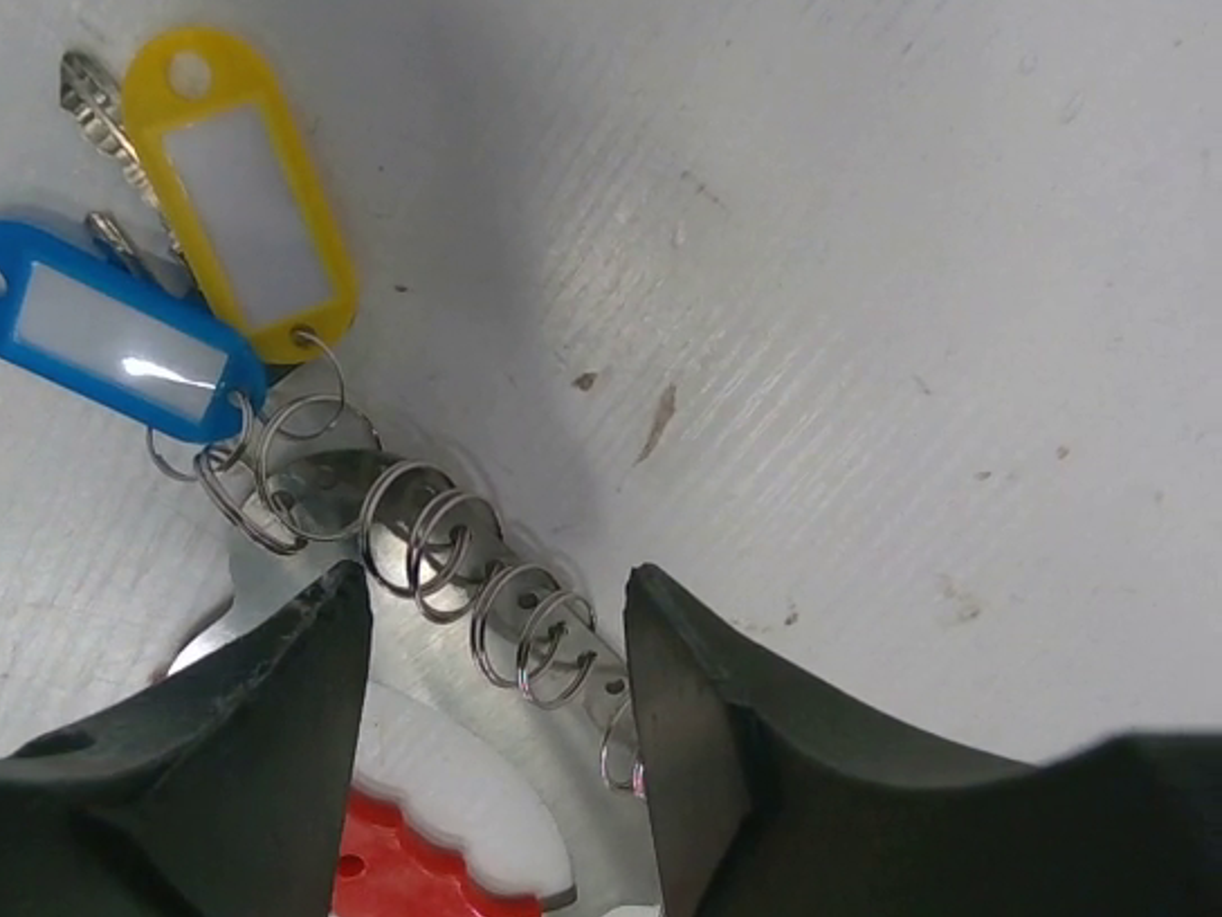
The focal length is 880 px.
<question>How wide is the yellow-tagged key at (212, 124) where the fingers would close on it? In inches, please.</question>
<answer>Approx. 0.9 inches.</answer>
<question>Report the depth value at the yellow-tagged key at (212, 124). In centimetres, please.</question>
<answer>Approx. 12.5 centimetres.</answer>
